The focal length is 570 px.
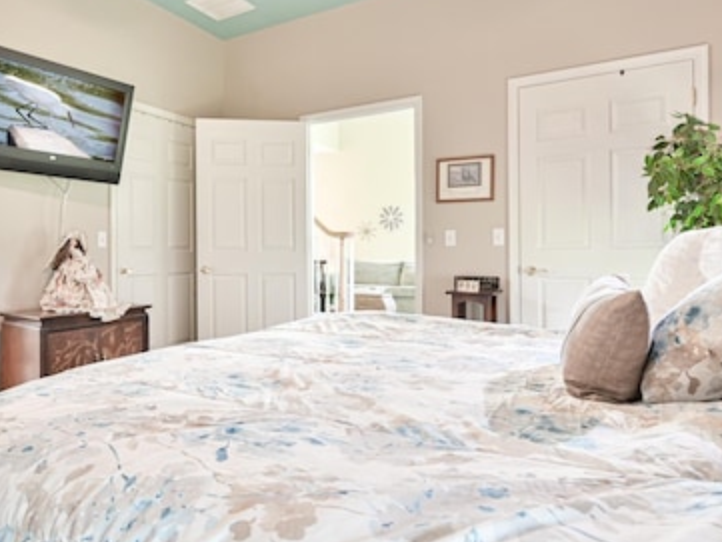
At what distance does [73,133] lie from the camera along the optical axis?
3.26 meters

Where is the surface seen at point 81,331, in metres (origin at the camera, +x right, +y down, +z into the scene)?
(-1.56, 0.33, 2.99)

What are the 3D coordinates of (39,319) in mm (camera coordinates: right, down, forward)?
(-1699, 253, 2805)

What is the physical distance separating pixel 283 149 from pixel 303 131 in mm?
214

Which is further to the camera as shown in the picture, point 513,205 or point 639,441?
point 513,205

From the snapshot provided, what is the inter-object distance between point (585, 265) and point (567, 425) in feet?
9.05

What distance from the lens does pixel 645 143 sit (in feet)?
11.6

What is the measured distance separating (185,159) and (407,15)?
1.99 m

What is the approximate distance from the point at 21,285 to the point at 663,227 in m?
3.72

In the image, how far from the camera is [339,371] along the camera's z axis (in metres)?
1.47

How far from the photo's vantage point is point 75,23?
11.0 feet

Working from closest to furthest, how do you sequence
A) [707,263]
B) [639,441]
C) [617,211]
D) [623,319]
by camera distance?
[639,441] → [623,319] → [707,263] → [617,211]

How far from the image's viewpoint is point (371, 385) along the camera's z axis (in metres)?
1.34

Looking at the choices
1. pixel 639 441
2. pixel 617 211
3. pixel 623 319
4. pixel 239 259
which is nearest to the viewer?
pixel 639 441

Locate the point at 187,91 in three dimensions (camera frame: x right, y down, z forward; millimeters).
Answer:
(-1421, -1461, 4407)

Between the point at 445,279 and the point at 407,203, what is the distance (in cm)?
376

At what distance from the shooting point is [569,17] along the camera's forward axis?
3.67m

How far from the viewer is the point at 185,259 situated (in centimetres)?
447

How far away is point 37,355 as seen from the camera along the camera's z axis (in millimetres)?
2785

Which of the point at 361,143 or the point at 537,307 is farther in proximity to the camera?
the point at 361,143

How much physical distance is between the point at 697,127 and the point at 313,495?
328 centimetres

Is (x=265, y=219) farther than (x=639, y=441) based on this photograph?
Yes

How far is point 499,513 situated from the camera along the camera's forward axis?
71 cm
